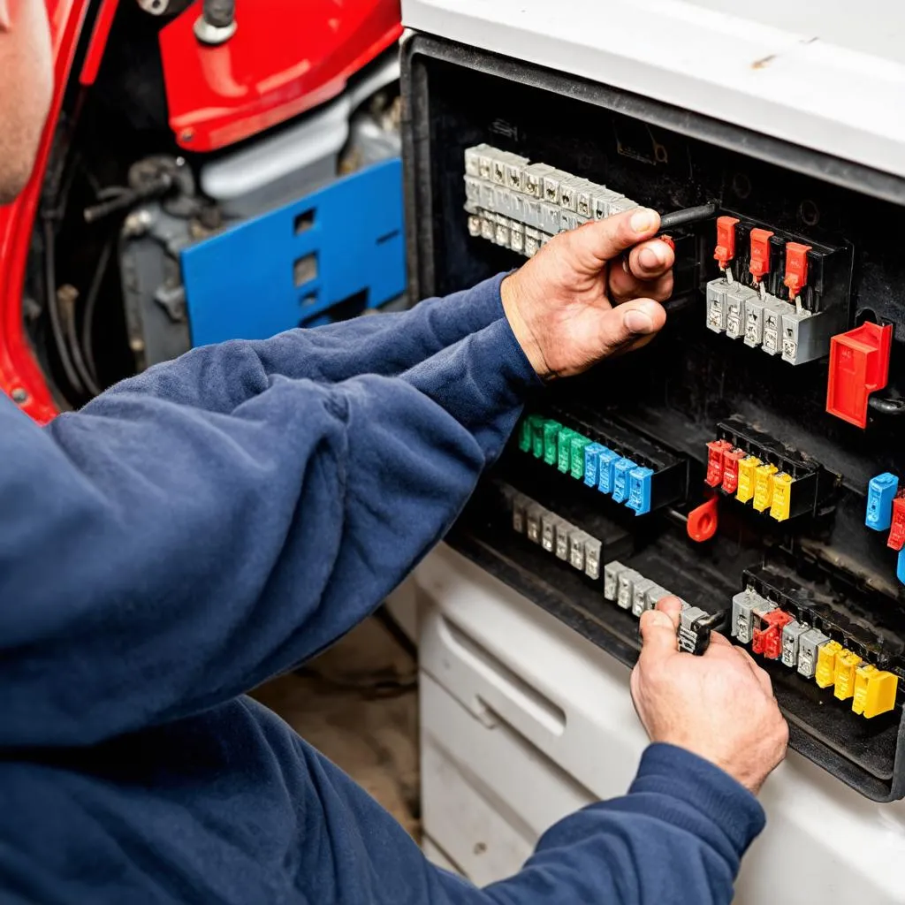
**How long is the red plastic clip near (857, 370) in reality?**
0.06 m

**How broad is the red plastic clip near (857, 370)?**
0.04 m

**Tell me the distance between the red plastic clip near (857, 370) and the terminal block near (529, 200).**
0.29 m

**How far back from the lens is the red plastic clip near (857, 370)?**
1.32 m

**Which lies at the greater depth: the blue plastic trim or the terminal block near (529, 200)?**
the blue plastic trim

